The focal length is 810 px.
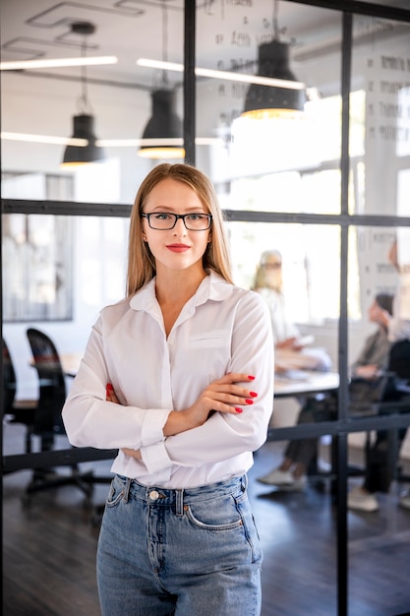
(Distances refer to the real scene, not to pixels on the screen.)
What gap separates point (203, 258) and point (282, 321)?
154 cm

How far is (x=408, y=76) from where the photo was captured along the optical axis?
3270 millimetres

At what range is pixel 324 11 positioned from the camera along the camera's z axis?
3.04m

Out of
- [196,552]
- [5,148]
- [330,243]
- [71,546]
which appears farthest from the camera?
[5,148]

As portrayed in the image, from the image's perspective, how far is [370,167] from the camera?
3238 millimetres

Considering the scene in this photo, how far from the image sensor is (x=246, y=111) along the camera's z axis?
2934 millimetres

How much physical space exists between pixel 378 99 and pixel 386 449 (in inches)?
57.8

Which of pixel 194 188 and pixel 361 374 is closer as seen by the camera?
pixel 194 188

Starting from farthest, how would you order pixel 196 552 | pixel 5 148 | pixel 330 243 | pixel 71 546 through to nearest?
1. pixel 5 148
2. pixel 71 546
3. pixel 330 243
4. pixel 196 552

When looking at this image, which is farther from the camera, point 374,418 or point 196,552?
point 374,418

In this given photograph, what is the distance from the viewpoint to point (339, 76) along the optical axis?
308 centimetres

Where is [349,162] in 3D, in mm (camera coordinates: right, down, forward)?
(552, -554, 3104)

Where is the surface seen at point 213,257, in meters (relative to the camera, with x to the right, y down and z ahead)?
(0.02, -0.11, 1.80)

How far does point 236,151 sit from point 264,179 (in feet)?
0.49

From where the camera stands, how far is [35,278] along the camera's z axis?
5.94 m

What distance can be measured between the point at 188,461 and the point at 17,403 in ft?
7.66

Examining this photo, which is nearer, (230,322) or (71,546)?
(230,322)

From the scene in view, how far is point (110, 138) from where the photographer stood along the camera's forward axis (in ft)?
20.7

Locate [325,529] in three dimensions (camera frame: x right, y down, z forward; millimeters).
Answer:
(526, 964, 3535)

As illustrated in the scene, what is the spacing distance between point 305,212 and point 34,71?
3.73 meters

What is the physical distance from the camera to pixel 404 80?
10.7 ft

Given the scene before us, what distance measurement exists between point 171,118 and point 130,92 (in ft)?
3.11

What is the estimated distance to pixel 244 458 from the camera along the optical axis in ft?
5.61
